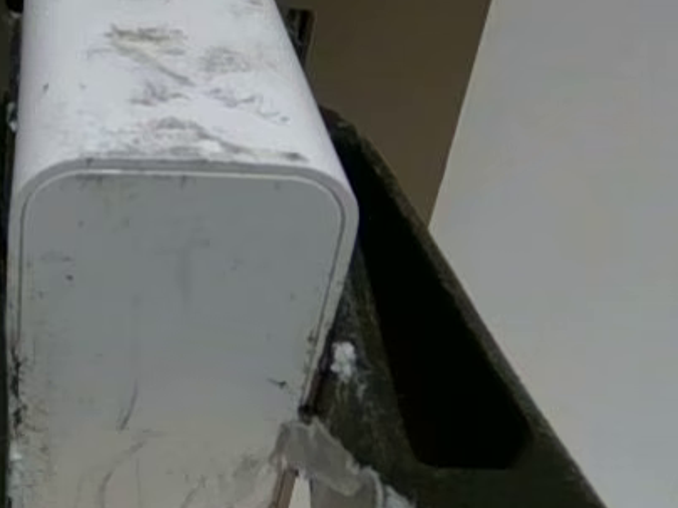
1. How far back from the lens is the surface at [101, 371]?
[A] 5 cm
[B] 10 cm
[B] 10 cm
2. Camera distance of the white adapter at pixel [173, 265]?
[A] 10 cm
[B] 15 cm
[A] 10 cm
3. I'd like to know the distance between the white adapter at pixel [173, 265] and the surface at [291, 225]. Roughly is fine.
1 cm
